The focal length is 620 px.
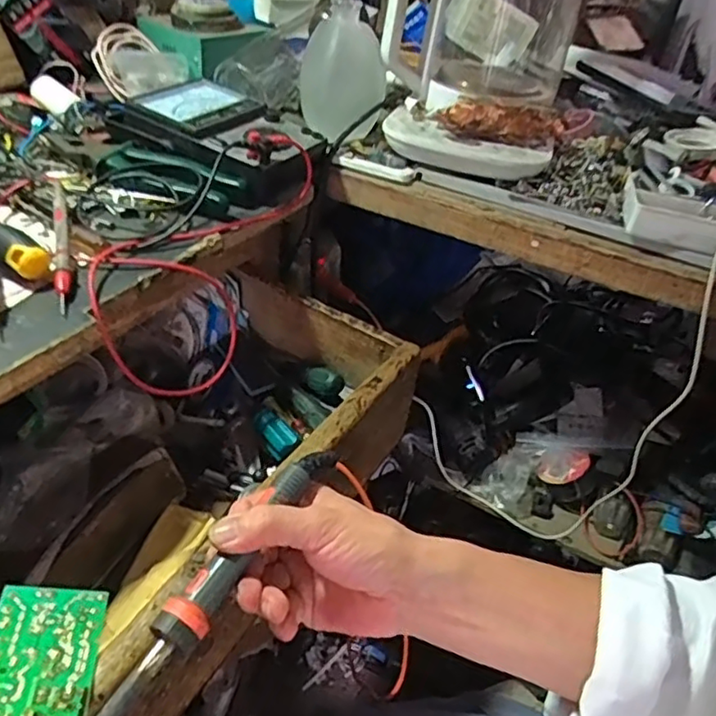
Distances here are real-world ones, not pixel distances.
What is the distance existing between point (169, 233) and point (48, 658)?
12.99 inches

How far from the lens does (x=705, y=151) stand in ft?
1.98

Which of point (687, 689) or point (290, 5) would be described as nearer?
point (687, 689)

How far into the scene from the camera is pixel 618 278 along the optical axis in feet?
1.77

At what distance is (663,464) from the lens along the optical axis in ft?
2.56

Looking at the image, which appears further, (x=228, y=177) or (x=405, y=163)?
(x=405, y=163)

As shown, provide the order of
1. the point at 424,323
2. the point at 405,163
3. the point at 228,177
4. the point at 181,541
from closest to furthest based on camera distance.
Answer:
1. the point at 181,541
2. the point at 228,177
3. the point at 405,163
4. the point at 424,323

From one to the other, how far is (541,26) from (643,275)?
0.36 m

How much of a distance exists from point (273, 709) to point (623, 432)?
690mm

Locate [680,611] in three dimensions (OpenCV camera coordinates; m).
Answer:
(0.195, 0.153, 0.376)

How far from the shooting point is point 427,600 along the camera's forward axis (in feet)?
1.19

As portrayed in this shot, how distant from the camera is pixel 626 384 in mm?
834

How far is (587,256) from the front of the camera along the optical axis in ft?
1.78

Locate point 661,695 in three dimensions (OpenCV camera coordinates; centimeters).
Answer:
(16.9, 18.8, 34.6)

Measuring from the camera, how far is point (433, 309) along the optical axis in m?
0.97

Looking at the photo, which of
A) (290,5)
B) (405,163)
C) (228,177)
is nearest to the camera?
(228,177)

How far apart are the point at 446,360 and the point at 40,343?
0.64 meters

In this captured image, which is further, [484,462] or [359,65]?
[484,462]

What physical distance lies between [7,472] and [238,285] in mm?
263

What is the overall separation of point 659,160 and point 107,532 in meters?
0.58

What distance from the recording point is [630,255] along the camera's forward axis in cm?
53.2

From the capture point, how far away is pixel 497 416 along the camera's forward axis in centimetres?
82.8

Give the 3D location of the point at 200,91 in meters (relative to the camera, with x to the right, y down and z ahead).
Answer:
(-0.159, -0.268, 0.626)
